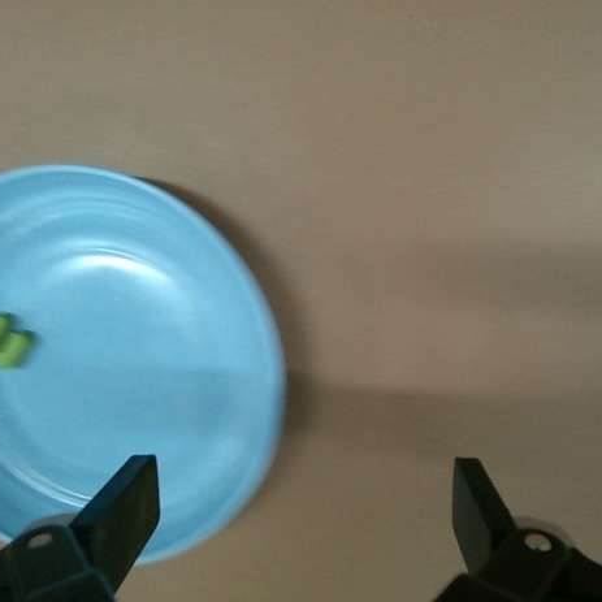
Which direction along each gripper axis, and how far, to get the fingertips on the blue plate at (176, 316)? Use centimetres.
In the end effector's frame, the offset from the fingertips to the blue plate at (176, 316) is 7.1 centimetres left, 4.4 centimetres up and 9.4 centimetres forward.
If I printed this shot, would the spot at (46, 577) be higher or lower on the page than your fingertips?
The spot at (46, 577) is lower in the shot.
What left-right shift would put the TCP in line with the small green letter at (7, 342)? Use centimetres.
Roughly 16.2 centimetres left.
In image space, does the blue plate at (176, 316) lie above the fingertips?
Yes.
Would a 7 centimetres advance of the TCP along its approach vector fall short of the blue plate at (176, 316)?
Yes
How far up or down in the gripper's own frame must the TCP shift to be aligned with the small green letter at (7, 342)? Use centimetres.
The TCP, moving up or down in the gripper frame to center on the small green letter at (7, 342), needs to go 2.9 centimetres up.
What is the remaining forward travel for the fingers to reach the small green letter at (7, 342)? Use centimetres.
The small green letter at (7, 342) is 9.9 centimetres ahead.
